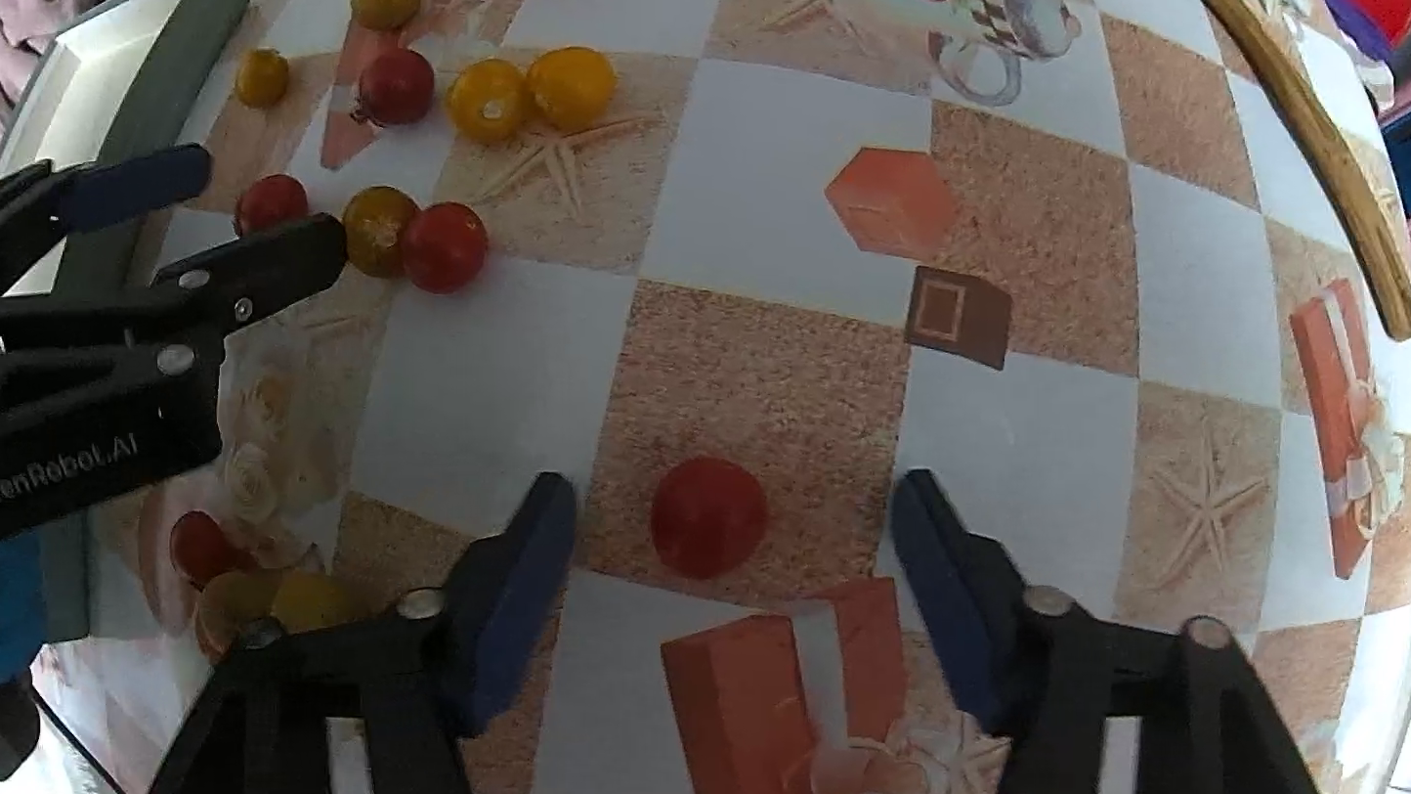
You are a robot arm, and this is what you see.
the red fruit located at (x=710, y=508) width across: 2.2cm
